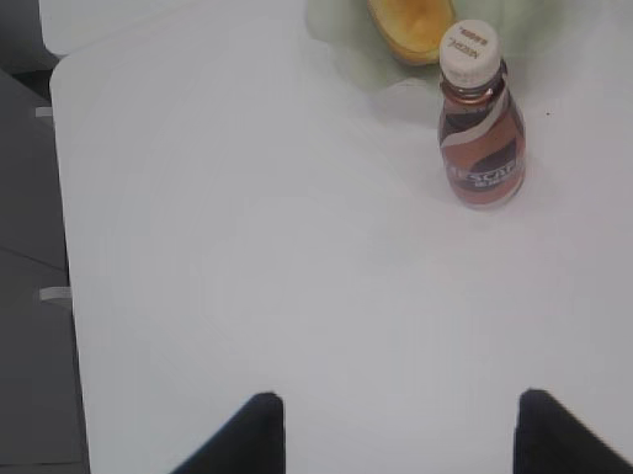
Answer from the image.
My fingers vs the coffee bottle: how far apart, left to right? In millimetres, please. Just the number. Count right as positive.
51

What is the up/down distance the TCP must travel in the tool frame to align with the coffee bottle? In millimetres, please. Just the number. Positive means up.
26

How far away does the coffee bottle sit from the point where this was shot? In millimetres, please. Just the number.
359

